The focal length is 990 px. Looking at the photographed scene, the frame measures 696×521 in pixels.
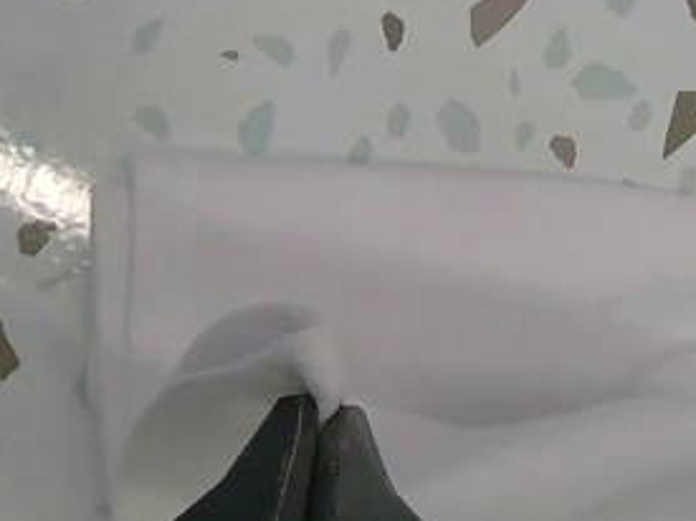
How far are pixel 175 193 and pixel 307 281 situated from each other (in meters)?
0.046

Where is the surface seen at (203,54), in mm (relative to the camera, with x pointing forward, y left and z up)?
(299, 43, 62)

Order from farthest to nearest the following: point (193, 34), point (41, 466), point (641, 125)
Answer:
point (641, 125) > point (193, 34) > point (41, 466)

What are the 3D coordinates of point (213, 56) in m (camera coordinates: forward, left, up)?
(0.300, 0.040, 0.062)

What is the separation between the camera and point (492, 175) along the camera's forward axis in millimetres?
307

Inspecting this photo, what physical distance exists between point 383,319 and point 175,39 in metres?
0.105

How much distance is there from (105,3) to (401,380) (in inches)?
5.62

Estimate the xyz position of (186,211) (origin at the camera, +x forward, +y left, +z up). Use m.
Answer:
(0.290, 0.047, 0.014)

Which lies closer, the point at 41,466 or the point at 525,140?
the point at 41,466

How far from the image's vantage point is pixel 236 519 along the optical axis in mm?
96

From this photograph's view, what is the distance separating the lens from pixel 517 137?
318 millimetres

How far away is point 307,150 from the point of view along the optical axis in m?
0.303

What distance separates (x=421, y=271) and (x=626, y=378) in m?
0.073

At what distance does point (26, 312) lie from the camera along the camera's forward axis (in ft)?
0.920

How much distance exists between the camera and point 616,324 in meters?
0.306

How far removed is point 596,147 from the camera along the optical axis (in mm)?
323

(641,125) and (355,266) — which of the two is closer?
(355,266)

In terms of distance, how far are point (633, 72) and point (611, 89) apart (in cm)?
1.1

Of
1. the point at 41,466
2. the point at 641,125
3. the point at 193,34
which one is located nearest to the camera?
the point at 41,466

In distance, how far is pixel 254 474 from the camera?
4.31 inches

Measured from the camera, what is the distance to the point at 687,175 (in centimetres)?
32.9

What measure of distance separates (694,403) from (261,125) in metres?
0.158
